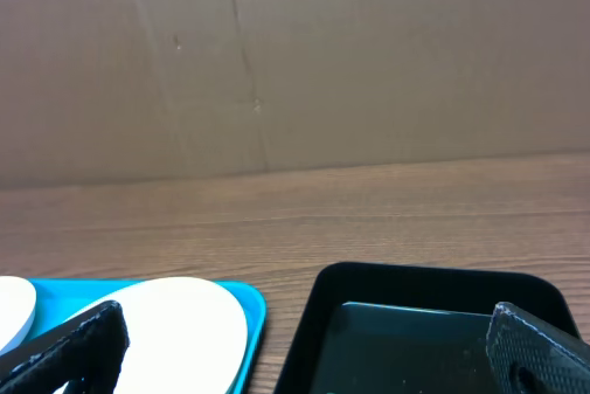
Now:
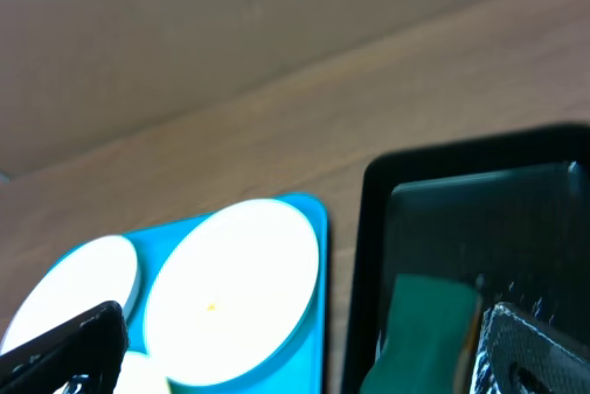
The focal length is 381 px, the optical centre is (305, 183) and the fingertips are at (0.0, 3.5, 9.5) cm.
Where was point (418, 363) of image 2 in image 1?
out of view
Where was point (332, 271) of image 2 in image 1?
[253, 376]
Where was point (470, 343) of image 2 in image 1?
out of view
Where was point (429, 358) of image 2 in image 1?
out of view
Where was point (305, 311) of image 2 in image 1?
out of view
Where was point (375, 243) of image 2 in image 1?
[310, 354]
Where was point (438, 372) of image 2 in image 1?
out of view
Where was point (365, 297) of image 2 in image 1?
out of view
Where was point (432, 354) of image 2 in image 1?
out of view
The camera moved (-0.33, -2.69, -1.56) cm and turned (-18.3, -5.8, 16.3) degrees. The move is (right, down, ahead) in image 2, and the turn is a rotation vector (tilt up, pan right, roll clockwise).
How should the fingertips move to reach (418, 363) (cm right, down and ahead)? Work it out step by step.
In image 1: out of view, so can't triangulate
Depth by eye ≈ 23.6 cm
Right of the camera ≈ 7.1 cm
Down from the camera ≈ 11.3 cm
From the fingertips = (right, down, depth) - fingertips = (7.1, 11.3, 23.6) - (0.0, 3.5, 9.5) = (7.1, 7.8, 14.1) cm
Between the fingers? no
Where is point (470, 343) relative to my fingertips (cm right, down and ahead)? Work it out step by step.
In image 1: out of view, so can't triangulate
Depth by eye ≈ 24.2 cm
Right of the camera ≈ 10.6 cm
Down from the camera ≈ 10.3 cm
From the fingertips = (right, down, depth) - fingertips = (10.6, 10.3, 24.2) - (0.0, 3.5, 9.5) = (10.6, 6.8, 14.7) cm
Between the fingers? no
